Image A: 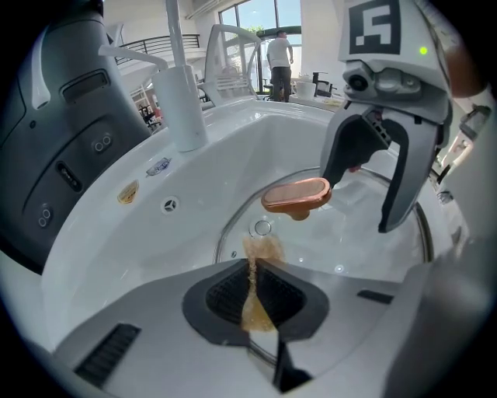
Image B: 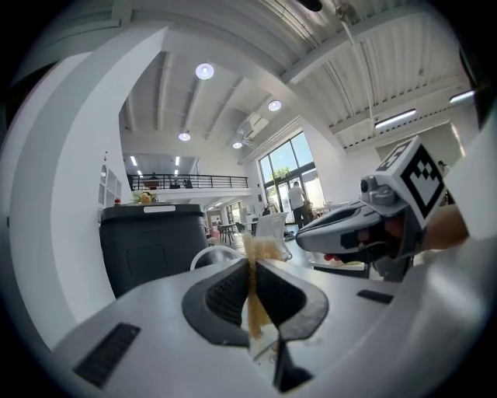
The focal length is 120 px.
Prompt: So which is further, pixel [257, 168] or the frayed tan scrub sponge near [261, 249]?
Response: Pixel [257, 168]

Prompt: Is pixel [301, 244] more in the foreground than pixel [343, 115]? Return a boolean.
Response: True

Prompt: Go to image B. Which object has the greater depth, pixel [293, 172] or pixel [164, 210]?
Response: Pixel [293, 172]

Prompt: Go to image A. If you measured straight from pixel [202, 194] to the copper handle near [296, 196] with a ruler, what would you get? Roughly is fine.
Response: 143 mm

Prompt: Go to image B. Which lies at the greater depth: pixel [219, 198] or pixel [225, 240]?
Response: Pixel [219, 198]

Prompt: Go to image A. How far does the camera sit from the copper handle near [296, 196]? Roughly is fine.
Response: 109 mm

